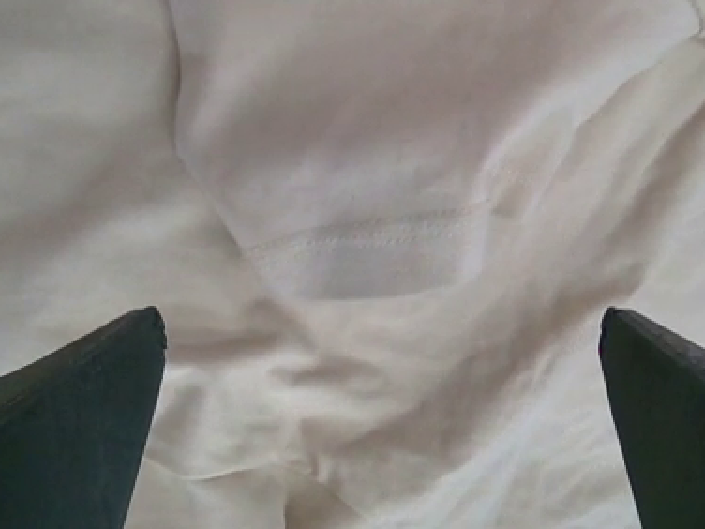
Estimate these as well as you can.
**Robot, is the beige t-shirt at (381,79) under 20 cm from your finger tips?**
Yes.

